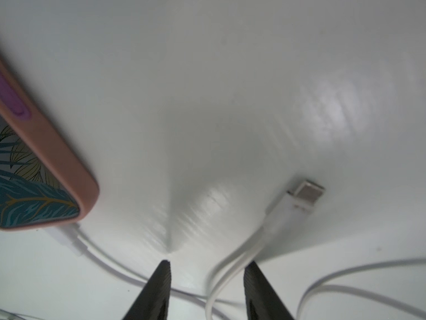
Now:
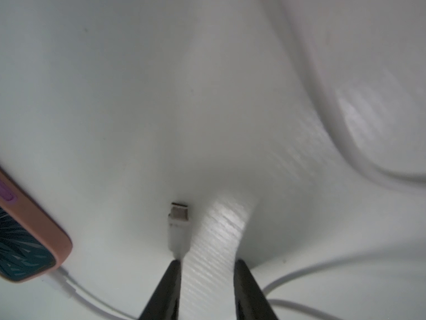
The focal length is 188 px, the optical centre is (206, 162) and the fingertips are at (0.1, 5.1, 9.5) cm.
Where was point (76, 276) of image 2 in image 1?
[89, 231]
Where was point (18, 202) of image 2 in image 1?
[33, 122]
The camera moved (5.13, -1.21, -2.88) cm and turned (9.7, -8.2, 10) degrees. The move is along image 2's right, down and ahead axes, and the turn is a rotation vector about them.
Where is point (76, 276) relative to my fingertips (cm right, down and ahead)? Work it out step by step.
In image 1: (89, 231)
Lens distortion: small
Without the rotation = (89, 231) rotated by (-9.7, 8.2, -10) degrees = (131, 281)
Disparity in x = 131 - 76 = 55 px
Pixels from centre = 131 - 206 = -75 px
Depth = (focal length * move right - pixels from centre * move ahead) / disparity = (188 * 5.13 - (-75) * (-2.88)) / 55 = (964.44 - 216) / 55 = 748.44 / 55 = 13.6 cm
Right of the camera ~ -9.4 cm
Down from the camera ~ 7.7 cm
Offset = (right, down, depth) - fingertips = (-9.4, 7.7, 13.6) - (0.1, 5.1, 9.5) = (-9.5, 2.6, 4.1) cm
Is that point where the fingertips would close? no
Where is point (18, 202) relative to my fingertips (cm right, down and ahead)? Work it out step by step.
In image 1: (33, 122)
Lens distortion: small
Without the rotation = (33, 122) rotated by (-9.7, 8.2, -10) degrees = (77, 182)
Disparity in x = 77 - 18 = 59 px
Pixels from centre = 77 - 206 = -129 px
Depth = (focal length * move right - pixels from centre * move ahead) / disparity = (188 * 5.13 - (-129) * (-2.88)) / 59 = (964.44 - 371.52) / 59 = 592.92 / 59 = 10.0 cm
Right of the camera = (x - centre x) * depth / focal length = (18 - 206) * 10.0 / 188 = -10.0 cm
Down from the camera = (y - centre y) * depth / focal length = (202 - 162) * 10.0 / 188 = 2.1 cm
Offset = (right, down, depth) - fingertips = (-10.0, 2.1, 10.0) - (0.1, 5.1, 9.5) = (-10.1, -3.0, 0.5) cm
Is that point where the fingertips would close? no
